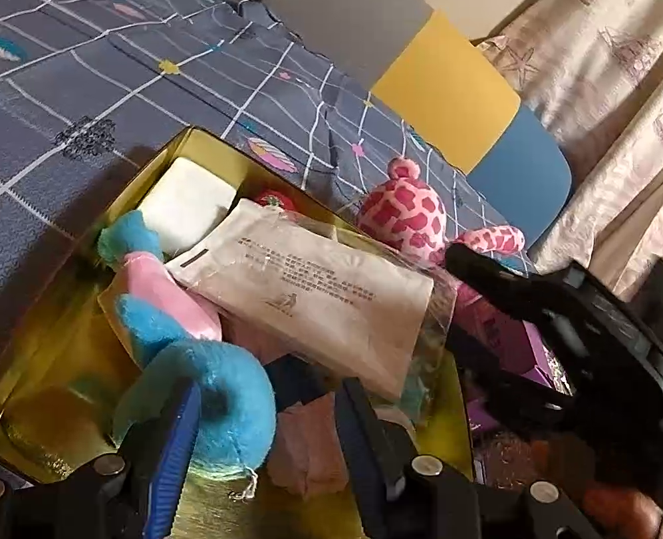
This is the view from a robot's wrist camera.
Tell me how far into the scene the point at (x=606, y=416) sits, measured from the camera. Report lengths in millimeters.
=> 163 mm
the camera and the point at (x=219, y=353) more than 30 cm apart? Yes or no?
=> no
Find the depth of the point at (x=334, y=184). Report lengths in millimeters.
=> 496 mm
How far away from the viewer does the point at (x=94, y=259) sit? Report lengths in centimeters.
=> 20.1 cm
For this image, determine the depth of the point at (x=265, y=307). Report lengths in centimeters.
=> 22.4 cm
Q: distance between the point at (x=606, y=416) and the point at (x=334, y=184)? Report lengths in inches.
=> 15.7 in
